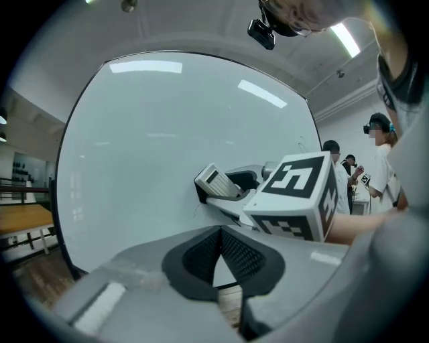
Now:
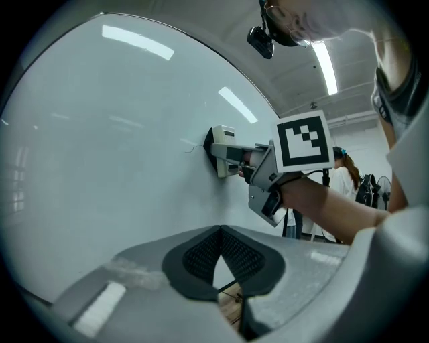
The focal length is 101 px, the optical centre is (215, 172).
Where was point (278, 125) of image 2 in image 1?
moved
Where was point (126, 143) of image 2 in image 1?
[163, 155]
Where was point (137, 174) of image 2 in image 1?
[174, 176]
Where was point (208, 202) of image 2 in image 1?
hidden
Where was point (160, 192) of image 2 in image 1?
[192, 188]
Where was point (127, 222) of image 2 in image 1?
[169, 210]
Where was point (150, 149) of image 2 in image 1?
[181, 157]
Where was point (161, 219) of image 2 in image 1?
[194, 209]
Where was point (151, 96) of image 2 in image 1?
[173, 114]
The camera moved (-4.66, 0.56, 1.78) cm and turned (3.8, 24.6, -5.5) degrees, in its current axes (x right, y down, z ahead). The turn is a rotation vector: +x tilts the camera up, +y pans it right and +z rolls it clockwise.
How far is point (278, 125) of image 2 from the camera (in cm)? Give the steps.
Same point in image 1: it moved, so can't triangulate
Estimated depth ≈ 9.8 cm
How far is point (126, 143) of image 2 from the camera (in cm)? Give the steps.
Same point in image 1: (163, 155)
Lens distortion: too large to triangulate
Estimated depth ≈ 12.3 cm
